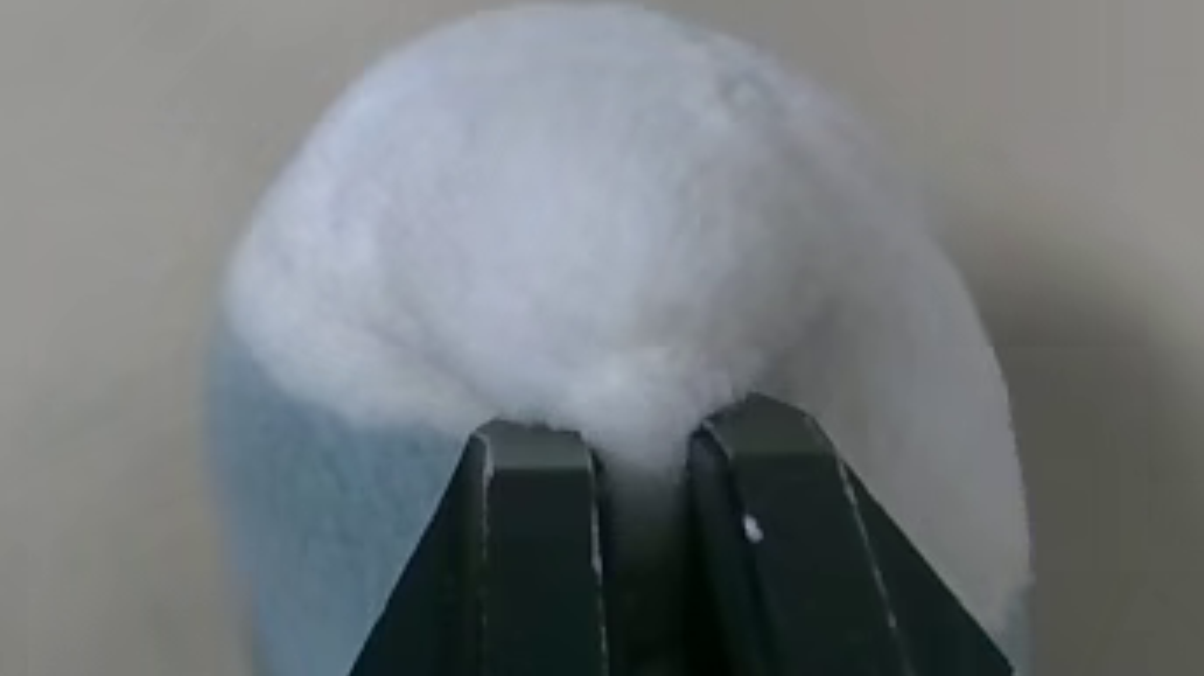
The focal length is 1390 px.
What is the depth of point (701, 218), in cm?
9.6
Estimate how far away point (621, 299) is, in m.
0.09
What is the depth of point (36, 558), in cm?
20.5
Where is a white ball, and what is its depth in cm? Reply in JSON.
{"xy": [603, 239], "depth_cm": 9.5}
